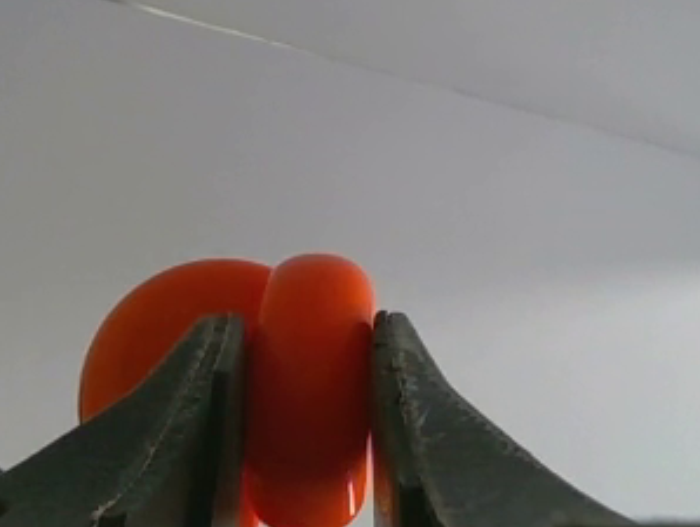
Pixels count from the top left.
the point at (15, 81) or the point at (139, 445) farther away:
The point at (15, 81).
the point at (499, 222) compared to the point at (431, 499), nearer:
The point at (431, 499).
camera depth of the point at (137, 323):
0.165 meters.
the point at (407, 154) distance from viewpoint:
0.911 meters.
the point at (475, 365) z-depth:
0.886 meters.
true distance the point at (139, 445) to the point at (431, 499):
0.030 meters.
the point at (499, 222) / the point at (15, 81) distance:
0.482 meters.
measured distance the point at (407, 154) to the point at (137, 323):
0.762 meters.
